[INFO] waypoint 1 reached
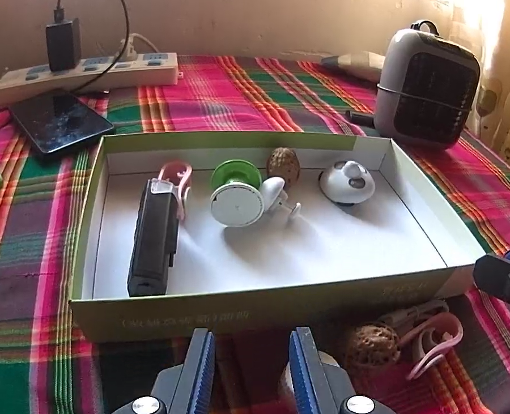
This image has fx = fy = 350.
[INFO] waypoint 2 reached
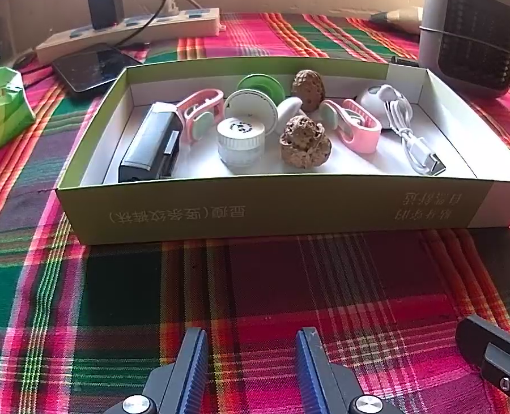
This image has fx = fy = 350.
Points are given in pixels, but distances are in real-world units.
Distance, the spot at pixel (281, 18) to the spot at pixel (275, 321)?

49.6 cm

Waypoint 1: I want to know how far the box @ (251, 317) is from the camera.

15.9 cm

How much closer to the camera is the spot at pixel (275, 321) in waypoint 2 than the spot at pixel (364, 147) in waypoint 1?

16.2 cm

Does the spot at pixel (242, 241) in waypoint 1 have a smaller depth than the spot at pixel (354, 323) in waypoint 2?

nope

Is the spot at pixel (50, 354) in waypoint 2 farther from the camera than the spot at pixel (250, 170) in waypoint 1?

nope

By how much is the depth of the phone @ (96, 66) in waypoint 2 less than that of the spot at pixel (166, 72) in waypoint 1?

8.8 cm

